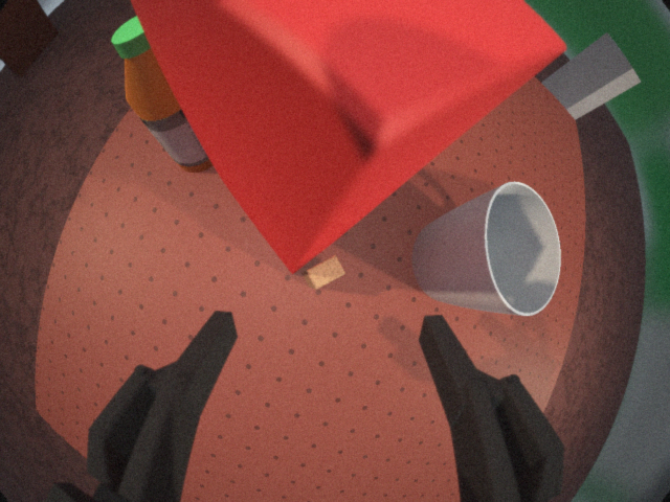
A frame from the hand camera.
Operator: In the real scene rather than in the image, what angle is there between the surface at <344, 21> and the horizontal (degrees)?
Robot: roughly 0°
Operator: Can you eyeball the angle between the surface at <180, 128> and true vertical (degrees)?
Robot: roughly 0°
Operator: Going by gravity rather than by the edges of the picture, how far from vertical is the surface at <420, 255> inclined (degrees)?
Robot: roughly 5°
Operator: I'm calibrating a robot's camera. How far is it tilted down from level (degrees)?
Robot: roughly 78°
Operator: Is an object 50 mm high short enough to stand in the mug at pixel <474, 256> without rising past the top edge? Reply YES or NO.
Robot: YES
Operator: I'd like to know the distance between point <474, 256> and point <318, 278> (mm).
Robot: roughly 106 mm
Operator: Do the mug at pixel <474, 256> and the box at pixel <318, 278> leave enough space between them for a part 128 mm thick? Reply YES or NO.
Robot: NO
